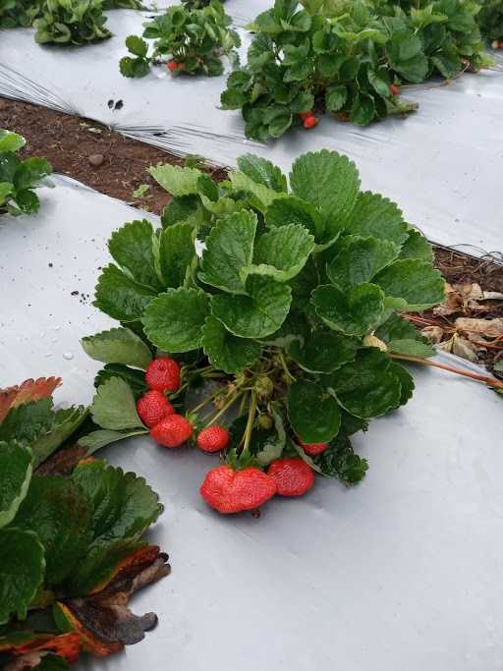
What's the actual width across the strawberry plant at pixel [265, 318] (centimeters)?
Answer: 23.1
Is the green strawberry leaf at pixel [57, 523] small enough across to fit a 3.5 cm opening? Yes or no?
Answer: No.
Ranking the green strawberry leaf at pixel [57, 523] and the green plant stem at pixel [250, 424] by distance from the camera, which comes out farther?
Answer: green plant stem
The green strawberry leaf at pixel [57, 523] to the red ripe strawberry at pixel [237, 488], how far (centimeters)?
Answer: 12.7
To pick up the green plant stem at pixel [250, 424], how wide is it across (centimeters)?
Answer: 0.4
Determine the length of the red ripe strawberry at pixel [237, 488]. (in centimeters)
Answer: 5.2
